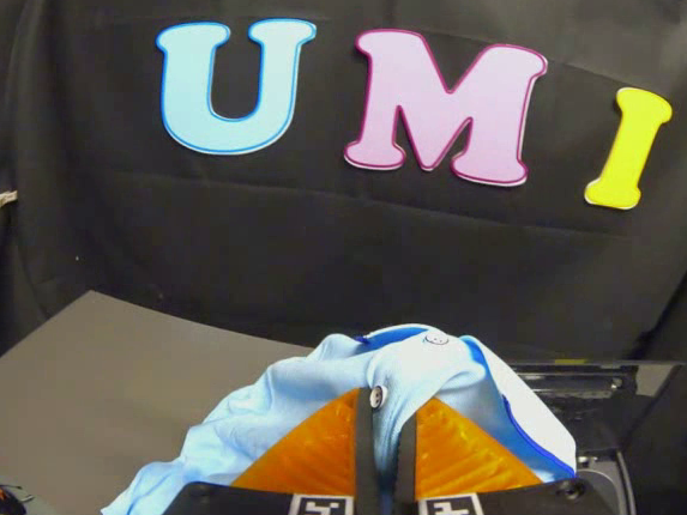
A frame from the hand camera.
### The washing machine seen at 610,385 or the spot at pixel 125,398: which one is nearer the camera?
washing machine seen at 610,385

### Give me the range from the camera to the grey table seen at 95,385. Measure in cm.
57

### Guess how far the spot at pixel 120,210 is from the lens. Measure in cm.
86

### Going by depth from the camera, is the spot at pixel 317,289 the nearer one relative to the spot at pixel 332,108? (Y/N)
N

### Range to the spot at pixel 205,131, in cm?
74

